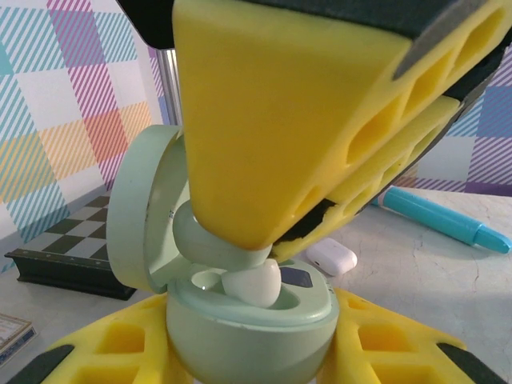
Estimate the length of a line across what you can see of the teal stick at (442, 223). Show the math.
True span ~ 3.5 cm
Endpoints: (439, 232), (449, 209)
Apparent span = sqrt((449 - 439)**2 + (232 - 209)**2) = 25 px
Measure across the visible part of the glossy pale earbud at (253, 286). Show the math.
True span ~ 1.2 cm
Endpoints: (228, 295), (281, 278)
Apparent span = sqrt((281 - 228)**2 + (295 - 278)**2) = 56 px
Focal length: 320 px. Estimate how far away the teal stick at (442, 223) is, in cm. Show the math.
Depth = focal length * true span / apparent span = 320 * 3.5 / 25 = 44.8 cm
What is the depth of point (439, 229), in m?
0.428
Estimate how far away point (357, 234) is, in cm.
45.0
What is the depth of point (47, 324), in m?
0.346
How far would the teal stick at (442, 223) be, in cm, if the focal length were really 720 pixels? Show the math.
Depth = focal length * true span / apparent span = 720 * 3.5 / 25 = 100.8 cm
